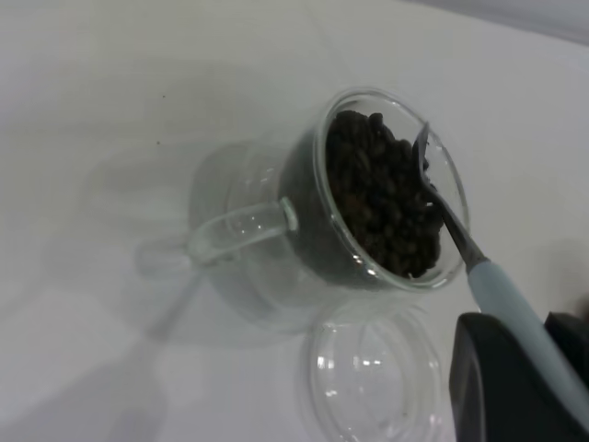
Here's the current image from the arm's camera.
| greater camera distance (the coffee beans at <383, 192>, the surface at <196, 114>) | The surface at <196, 114> |
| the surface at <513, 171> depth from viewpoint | 0.45m |
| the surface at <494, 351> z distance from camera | 0.11m |
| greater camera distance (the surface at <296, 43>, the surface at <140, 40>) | The surface at <296, 43> |
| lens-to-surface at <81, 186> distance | 0.23m |
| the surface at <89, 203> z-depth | 0.23m |
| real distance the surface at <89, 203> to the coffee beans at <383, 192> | 0.12m |
